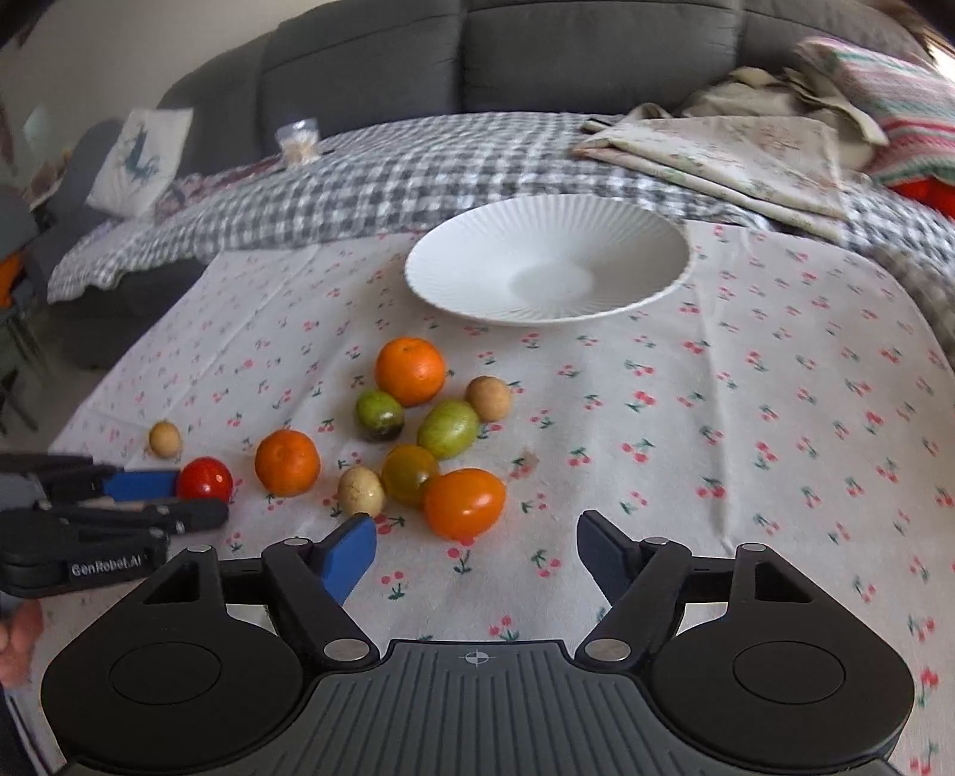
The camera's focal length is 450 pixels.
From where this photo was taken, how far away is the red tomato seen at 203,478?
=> 22.5 cm
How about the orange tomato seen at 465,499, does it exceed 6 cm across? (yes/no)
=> no
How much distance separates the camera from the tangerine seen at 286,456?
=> 22.4 cm
